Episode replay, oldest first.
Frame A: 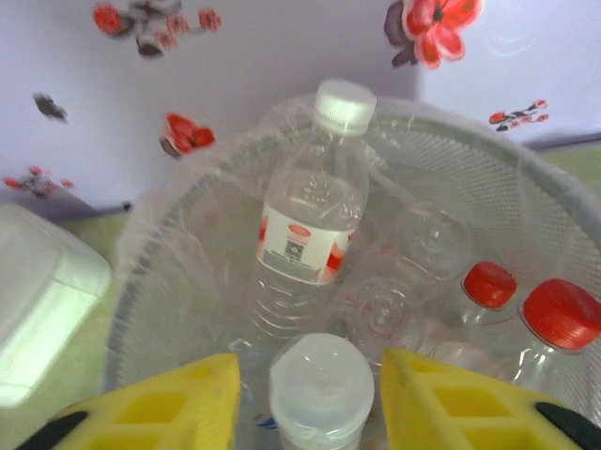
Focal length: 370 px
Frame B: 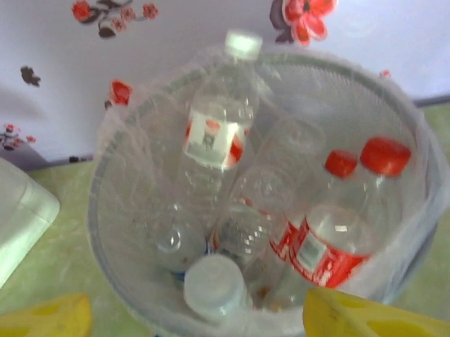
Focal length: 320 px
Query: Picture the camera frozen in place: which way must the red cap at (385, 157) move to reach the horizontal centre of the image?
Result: left
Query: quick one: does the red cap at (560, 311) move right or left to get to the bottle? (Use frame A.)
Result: left
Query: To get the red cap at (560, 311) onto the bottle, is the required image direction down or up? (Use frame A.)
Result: up
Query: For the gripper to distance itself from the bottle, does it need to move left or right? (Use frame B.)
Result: left
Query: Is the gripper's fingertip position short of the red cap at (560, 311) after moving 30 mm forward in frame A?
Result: yes
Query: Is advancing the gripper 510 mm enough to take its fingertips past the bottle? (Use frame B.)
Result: yes
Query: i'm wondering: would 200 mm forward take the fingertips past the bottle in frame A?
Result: yes
